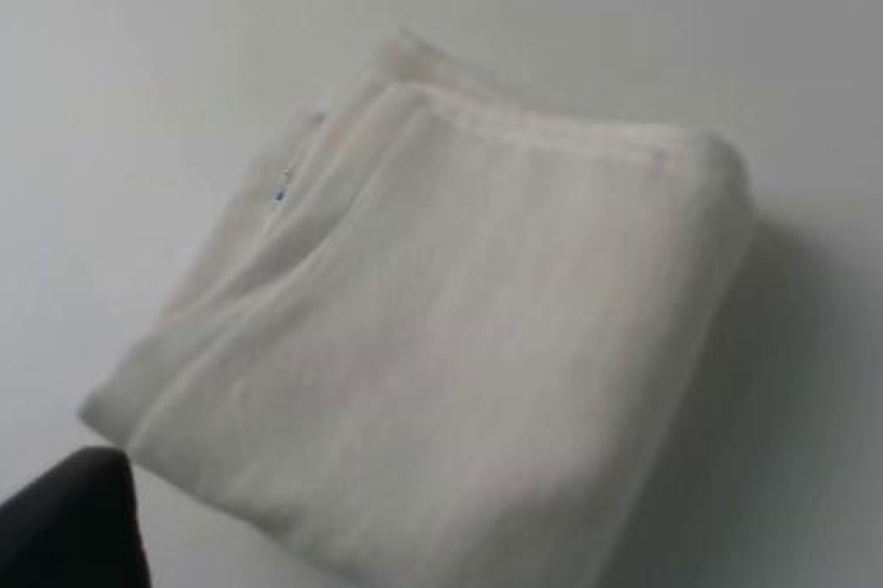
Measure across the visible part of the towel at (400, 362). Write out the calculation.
Actual span ≈ 19.2 cm
Endpoints: (311, 561), (520, 95)
Span in pixels = √((520 − 311)² + (561 − 95)²) = 511 px
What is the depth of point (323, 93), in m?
0.438
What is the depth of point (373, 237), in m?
0.376
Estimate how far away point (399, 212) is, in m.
0.379
